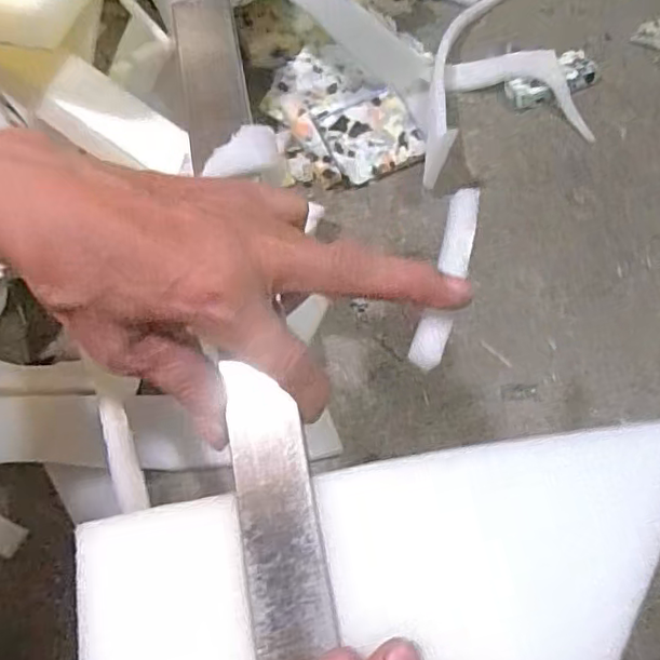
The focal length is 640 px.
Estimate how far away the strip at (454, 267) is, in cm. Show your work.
Edge pixels: (473, 187), (422, 370)
Real size ~ 8.2 cm
Apparent size = sqrt((473 - 422)**2 + (370 - 187)**2) = 190 px
Distance = focal length * real size / apparent size = 640 * 8.2 / 190 = 27.6 cm
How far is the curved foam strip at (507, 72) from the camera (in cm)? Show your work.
Edge pixels: (444, 78), (593, 134)
Real size ~ 17.5 cm
Apparent size = sqrt((593 - 444)**2 + (134 - 78)**2) = 159 px
Distance = focal length * real size / apparent size = 640 * 17.5 / 159 = 70.4 cm
